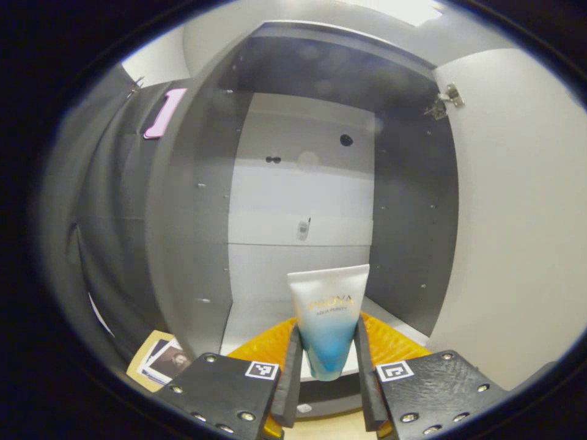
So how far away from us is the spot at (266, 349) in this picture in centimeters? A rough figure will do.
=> 9 centimetres
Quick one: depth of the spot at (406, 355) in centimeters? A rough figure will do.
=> 7 centimetres
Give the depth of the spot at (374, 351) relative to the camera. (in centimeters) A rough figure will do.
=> 8 centimetres
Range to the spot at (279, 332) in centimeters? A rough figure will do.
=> 11 centimetres
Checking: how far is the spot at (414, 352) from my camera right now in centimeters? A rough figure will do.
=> 7 centimetres
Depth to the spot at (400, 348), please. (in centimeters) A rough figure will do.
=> 7 centimetres
